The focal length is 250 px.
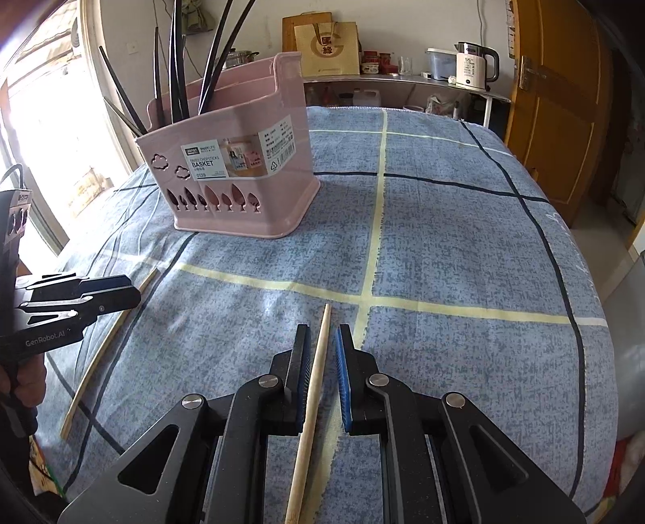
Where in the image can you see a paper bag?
(329, 48)

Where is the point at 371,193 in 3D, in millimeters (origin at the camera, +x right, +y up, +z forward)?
(47, 72, 221)

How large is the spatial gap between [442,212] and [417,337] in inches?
4.71

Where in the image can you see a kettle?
[471,67]

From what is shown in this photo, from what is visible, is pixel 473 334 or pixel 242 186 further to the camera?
pixel 242 186

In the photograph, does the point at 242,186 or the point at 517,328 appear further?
the point at 242,186

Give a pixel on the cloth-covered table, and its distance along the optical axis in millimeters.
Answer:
[463,241], 167 millimeters

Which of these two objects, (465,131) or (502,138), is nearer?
(465,131)

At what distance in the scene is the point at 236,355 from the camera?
13.4cm

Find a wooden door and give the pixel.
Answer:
(560, 105)

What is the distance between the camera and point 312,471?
0.09 metres

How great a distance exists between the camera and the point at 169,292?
0.562 ft

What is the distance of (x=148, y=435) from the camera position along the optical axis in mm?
46

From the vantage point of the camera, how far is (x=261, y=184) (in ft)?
0.54

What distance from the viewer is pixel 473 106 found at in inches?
38.54

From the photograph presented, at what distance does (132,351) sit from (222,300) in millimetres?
86

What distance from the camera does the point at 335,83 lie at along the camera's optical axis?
112.1 cm

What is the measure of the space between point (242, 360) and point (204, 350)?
0.092ft

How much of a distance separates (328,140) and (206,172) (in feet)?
0.70

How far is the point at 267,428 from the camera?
64 millimetres

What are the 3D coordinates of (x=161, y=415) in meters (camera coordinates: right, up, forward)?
(-0.098, -0.089, 0.110)
